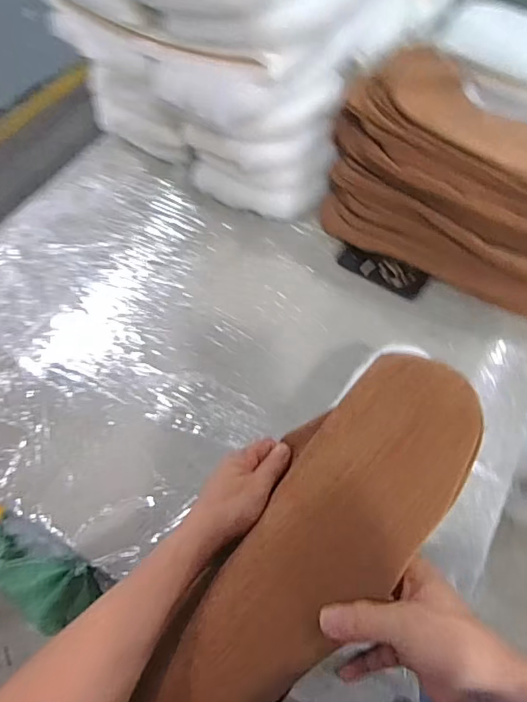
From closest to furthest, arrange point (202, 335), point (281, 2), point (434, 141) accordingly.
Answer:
1. point (281, 2)
2. point (434, 141)
3. point (202, 335)

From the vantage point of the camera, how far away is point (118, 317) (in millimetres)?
924

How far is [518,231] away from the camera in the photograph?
2.389 ft

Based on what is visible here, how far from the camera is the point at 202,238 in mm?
1005

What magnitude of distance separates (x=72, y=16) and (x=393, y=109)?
54.3cm

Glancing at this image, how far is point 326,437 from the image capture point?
1.631 ft

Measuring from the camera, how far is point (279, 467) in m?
0.556

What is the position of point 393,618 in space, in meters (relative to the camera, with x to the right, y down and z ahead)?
(0.095, 0.187, 0.361)

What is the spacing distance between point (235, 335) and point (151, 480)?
256 millimetres

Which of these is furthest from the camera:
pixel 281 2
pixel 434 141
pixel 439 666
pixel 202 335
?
pixel 202 335

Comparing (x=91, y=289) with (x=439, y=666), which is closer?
(x=439, y=666)

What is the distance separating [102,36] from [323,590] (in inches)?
35.48

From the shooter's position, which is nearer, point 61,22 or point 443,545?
point 443,545

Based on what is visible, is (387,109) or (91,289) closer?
(387,109)

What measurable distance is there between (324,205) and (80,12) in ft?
1.628

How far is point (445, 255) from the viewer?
81.1 centimetres

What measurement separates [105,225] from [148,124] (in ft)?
0.684

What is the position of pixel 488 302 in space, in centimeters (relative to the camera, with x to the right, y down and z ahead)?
(38.4, -8.4, 81.0)

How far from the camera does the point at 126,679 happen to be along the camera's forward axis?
16.76 inches

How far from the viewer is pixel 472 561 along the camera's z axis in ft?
2.108

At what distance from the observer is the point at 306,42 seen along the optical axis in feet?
2.372

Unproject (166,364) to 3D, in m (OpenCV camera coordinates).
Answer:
(-0.145, 0.018, 0.860)

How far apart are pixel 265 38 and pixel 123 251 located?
47.6cm
